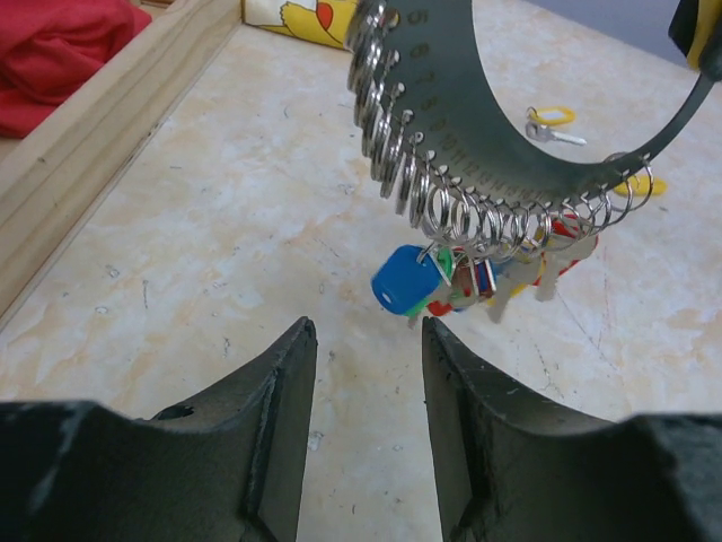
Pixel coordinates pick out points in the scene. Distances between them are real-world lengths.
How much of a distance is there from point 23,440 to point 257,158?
30.2 cm

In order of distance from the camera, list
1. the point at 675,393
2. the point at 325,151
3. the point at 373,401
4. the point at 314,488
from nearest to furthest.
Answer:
1. the point at 314,488
2. the point at 373,401
3. the point at 675,393
4. the point at 325,151

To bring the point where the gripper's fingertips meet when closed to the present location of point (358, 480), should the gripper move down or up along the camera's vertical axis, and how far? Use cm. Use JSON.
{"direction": "down", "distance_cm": 7.3}

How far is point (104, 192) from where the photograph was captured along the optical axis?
0.271 m

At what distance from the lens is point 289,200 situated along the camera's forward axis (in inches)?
11.54

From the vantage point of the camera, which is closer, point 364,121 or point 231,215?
point 364,121

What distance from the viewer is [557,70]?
0.462 metres

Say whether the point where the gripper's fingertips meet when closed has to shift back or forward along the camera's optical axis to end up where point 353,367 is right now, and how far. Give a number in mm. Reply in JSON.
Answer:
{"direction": "forward", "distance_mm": 77}

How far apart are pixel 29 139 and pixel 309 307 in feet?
0.545

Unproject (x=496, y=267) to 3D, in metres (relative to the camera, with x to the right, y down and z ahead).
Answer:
(0.050, -0.002, 0.169)

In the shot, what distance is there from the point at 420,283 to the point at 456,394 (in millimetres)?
79

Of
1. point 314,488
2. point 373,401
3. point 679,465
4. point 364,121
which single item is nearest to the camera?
point 679,465

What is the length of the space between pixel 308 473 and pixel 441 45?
0.174 m

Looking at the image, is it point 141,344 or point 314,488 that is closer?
point 314,488

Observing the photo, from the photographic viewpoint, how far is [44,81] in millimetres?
282

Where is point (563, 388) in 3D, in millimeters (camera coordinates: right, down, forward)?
(105, 62, 234)

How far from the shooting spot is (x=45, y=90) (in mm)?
287

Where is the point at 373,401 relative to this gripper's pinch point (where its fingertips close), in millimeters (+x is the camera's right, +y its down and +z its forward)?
(3, 45, 67)

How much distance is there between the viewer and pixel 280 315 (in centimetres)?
23.9

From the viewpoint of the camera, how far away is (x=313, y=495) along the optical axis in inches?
7.39

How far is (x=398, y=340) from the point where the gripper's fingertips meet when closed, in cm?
9.3

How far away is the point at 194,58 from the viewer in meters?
0.353

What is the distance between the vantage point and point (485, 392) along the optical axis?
0.277 ft

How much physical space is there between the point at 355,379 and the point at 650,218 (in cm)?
26.3

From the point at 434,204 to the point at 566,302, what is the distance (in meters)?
0.184

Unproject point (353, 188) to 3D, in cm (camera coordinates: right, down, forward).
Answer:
(-0.9, -5.9, 30.9)

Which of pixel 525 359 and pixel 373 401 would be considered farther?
pixel 525 359
